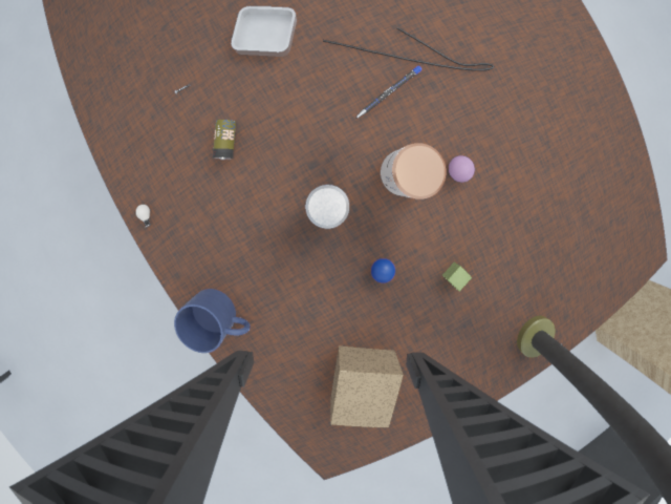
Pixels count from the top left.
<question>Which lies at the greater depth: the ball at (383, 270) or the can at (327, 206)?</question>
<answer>ball</answer>
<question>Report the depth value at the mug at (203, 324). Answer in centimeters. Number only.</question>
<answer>55.6</answer>
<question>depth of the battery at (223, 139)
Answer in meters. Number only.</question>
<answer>0.460</answer>
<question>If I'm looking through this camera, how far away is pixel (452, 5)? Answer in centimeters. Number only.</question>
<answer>43.8</answer>
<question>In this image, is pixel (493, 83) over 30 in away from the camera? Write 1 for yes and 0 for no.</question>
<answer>0</answer>
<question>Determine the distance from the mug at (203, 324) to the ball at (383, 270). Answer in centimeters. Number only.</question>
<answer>34.2</answer>
